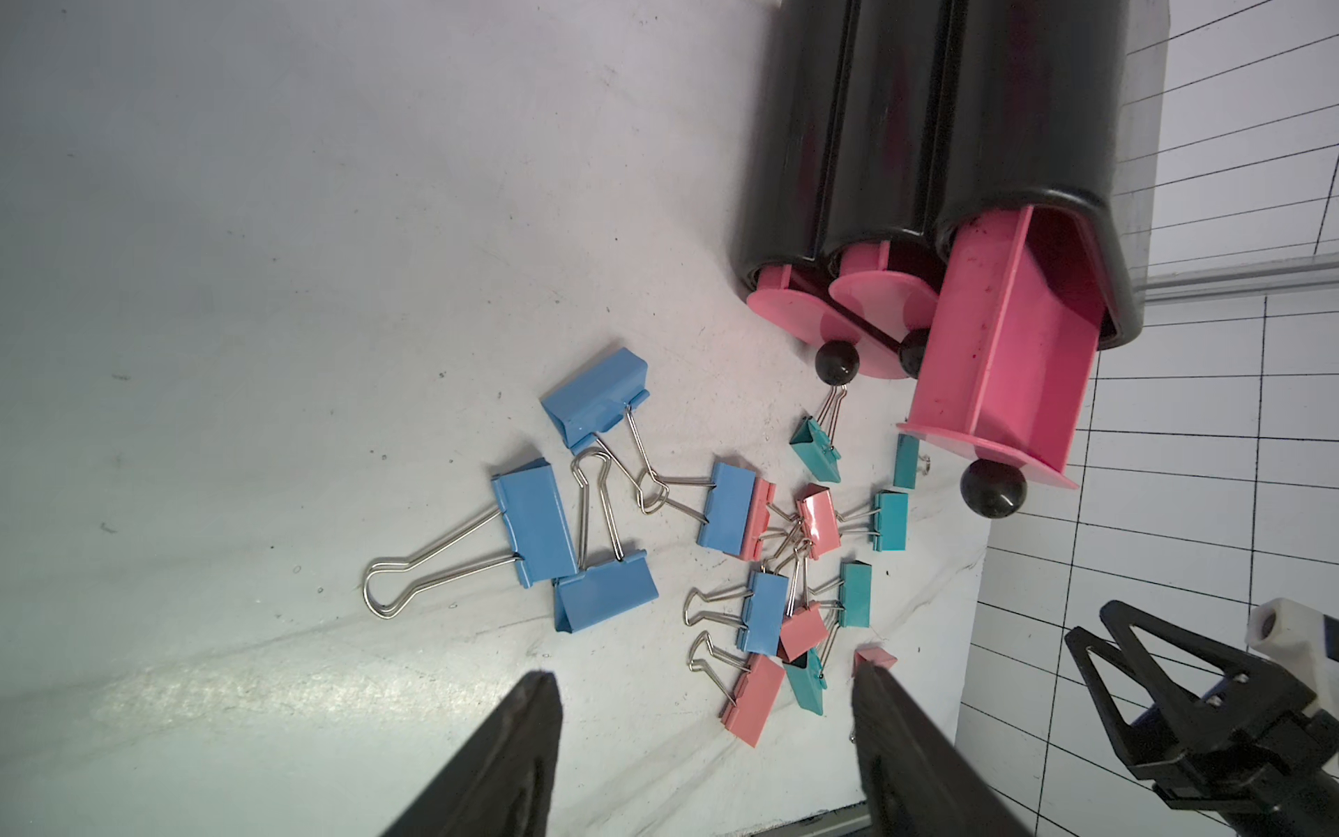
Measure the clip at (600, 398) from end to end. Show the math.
Actual size ≈ 5.4 cm
Edge pixels: (557, 428), (647, 368)
Apparent size = √((647 - 557)² + (428 - 368)²) = 108 px
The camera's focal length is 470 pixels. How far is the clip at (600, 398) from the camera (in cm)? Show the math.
Distance = focal length × actual size / apparent size = 470 × 5.4 / 108 = 23.5 cm
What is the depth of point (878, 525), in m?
0.44
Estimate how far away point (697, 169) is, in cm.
28.0
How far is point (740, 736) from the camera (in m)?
0.32
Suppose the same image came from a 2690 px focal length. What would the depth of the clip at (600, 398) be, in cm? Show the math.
Distance = focal length × actual size / apparent size = 2690 × 5.4 / 108 = 134.5 cm
